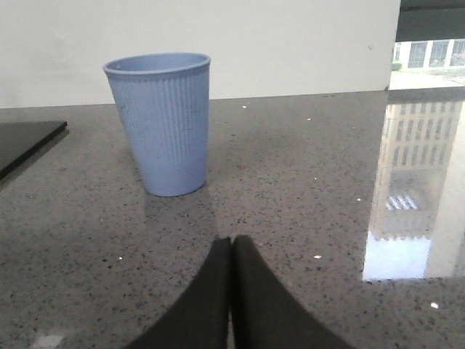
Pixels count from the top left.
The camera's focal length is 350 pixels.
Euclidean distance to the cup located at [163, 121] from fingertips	6.6 in
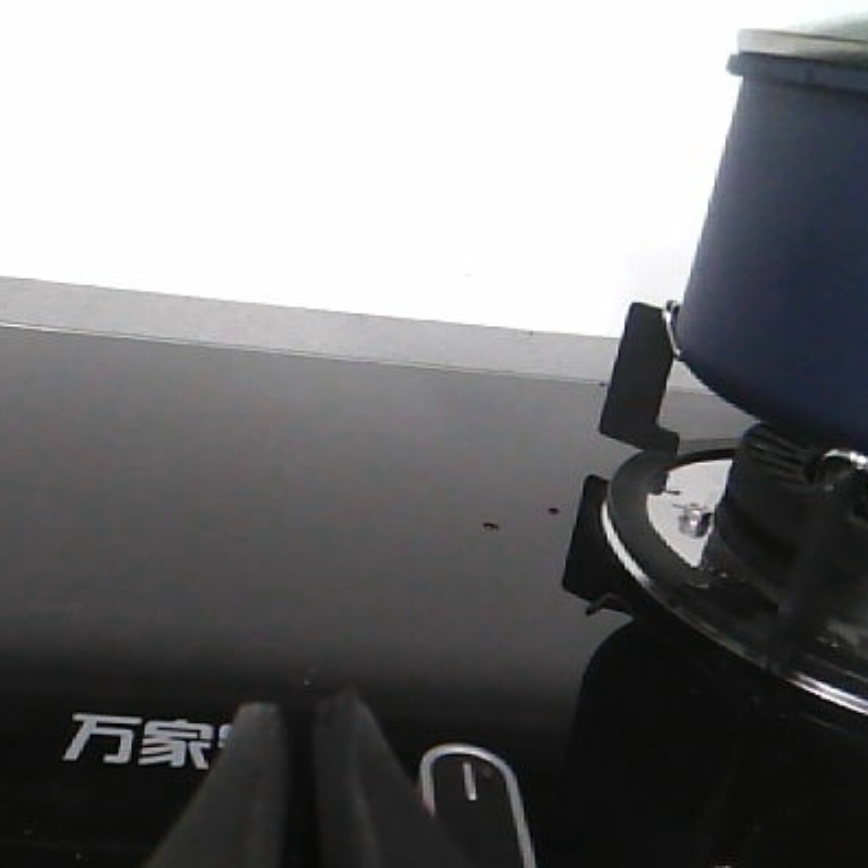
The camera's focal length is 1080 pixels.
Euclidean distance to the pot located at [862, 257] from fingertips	7.9 in
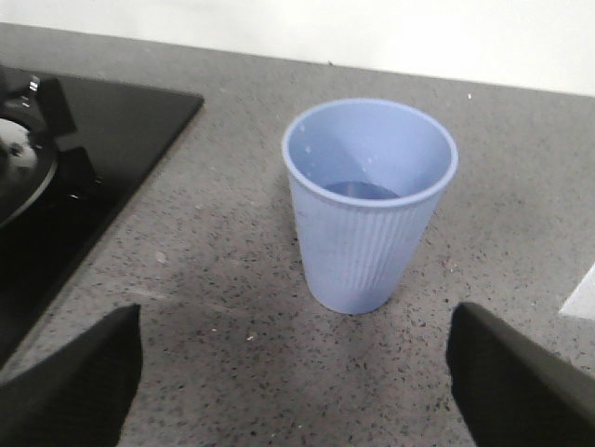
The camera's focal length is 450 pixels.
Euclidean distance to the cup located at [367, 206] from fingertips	3.3 in
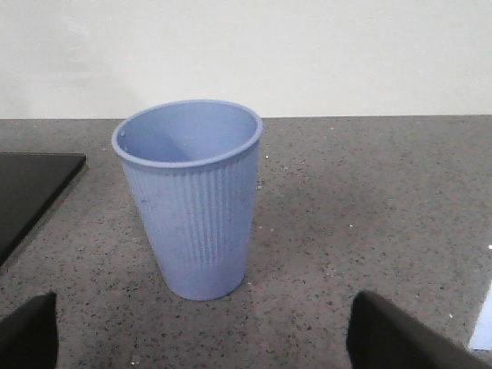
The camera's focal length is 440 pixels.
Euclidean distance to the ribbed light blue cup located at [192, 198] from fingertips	4.1 in
